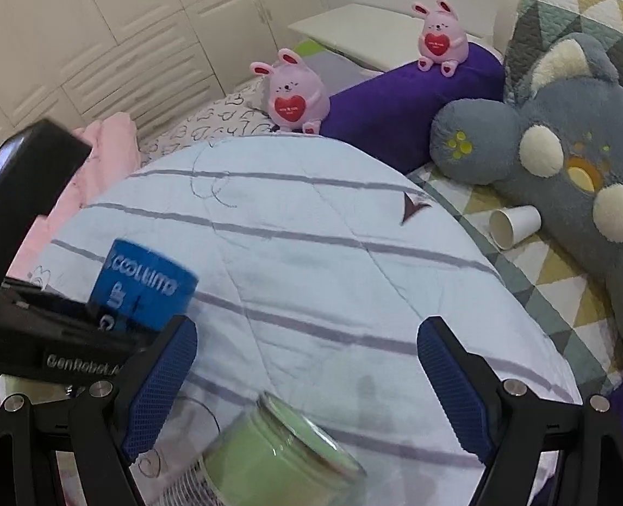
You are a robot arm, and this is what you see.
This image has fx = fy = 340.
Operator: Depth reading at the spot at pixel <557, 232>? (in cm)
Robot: Approx. 49.0 cm
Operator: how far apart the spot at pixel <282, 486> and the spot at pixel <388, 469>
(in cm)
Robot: Approx. 6.9 cm
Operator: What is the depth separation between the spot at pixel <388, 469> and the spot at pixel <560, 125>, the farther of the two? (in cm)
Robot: Approx. 27.7 cm
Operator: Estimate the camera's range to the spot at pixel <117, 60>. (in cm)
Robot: Approx. 134.7 cm
